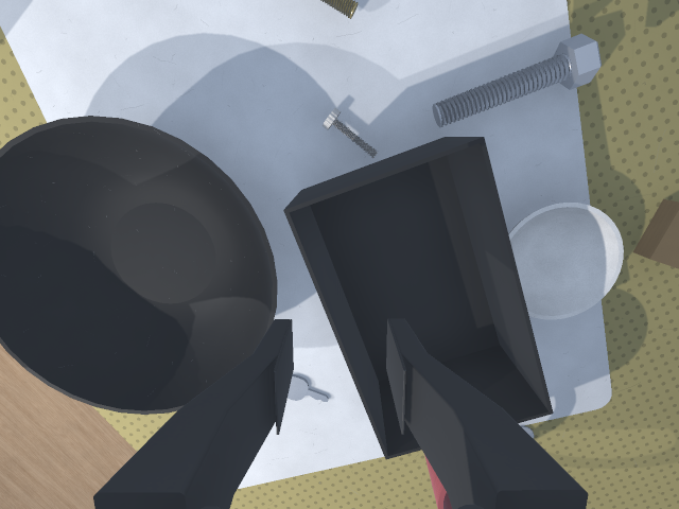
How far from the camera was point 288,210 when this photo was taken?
0.649ft

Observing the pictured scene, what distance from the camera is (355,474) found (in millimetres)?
348

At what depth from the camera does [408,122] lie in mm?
260

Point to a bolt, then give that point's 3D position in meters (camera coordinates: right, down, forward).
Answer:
[347, 132], at (0.005, -0.080, 0.254)

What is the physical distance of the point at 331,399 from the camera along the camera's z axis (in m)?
0.324

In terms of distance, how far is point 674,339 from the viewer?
304 mm

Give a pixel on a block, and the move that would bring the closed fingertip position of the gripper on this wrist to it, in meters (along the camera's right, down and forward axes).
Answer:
(662, 235), offset (0.219, -0.042, 0.135)

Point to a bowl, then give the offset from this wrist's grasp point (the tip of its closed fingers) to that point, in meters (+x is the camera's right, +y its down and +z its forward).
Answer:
(127,264), offset (-0.158, -0.022, 0.160)

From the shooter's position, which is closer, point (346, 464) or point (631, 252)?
point (631, 252)

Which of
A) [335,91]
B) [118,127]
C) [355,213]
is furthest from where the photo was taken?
[355,213]

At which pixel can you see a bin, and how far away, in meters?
(423, 276), 0.288 meters

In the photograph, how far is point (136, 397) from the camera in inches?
10.49

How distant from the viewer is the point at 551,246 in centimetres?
27.9

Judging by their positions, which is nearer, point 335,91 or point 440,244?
point 335,91

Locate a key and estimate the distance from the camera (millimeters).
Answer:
[303,390], 319 millimeters

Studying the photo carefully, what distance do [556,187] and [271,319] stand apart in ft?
0.703

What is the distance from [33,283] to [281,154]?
19.0 cm

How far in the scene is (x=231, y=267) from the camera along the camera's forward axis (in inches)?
11.24

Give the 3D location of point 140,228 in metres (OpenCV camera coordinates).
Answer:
(-0.144, -0.019, 0.281)

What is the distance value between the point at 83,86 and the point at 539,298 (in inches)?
13.66

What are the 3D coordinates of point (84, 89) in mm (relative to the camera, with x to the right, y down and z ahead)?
(-170, -110, 258)

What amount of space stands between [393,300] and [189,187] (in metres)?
0.167
